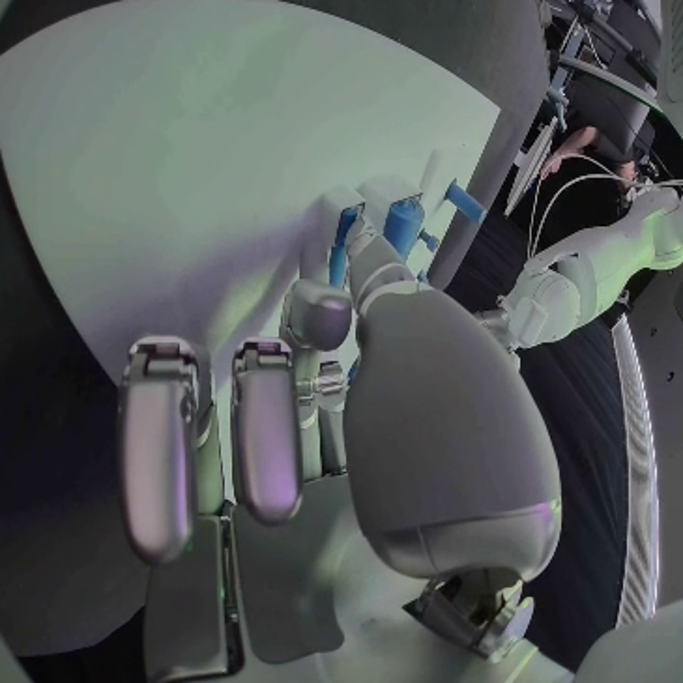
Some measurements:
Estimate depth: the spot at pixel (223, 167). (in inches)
2.8 in
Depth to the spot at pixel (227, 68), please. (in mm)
52 mm
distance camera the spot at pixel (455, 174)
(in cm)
22.1 cm
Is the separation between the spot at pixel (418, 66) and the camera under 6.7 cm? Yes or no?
No
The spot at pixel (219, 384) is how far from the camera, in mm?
137 mm
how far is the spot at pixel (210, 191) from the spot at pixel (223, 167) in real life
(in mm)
8 mm
